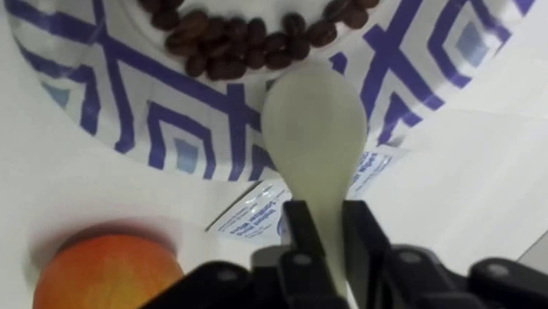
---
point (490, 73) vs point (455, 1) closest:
point (455, 1)
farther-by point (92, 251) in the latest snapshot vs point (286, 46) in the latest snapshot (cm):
5
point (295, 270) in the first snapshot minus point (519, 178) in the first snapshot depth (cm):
-21
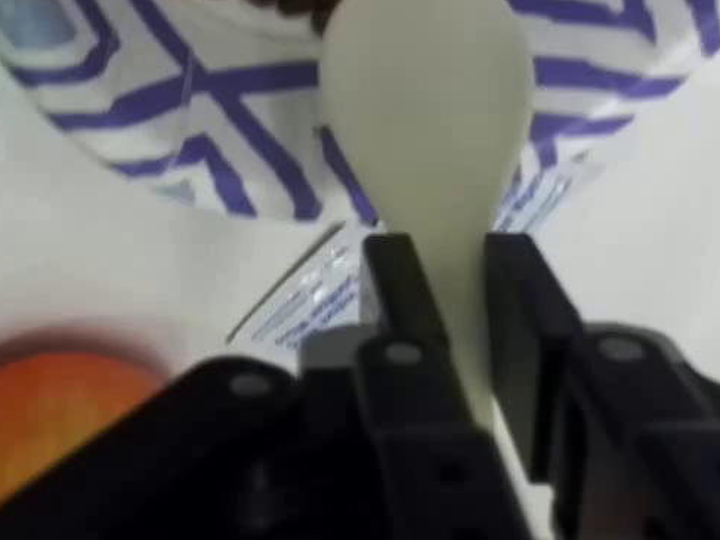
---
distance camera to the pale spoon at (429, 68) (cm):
18
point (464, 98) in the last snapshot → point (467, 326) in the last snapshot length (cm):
4
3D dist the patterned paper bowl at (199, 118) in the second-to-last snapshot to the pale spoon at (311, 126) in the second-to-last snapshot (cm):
4
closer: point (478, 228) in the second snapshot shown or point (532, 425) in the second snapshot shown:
point (532, 425) in the second snapshot shown
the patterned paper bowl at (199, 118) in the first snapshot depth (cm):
19
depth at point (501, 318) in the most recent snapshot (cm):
16
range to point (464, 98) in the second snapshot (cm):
18
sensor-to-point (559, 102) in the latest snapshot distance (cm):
21
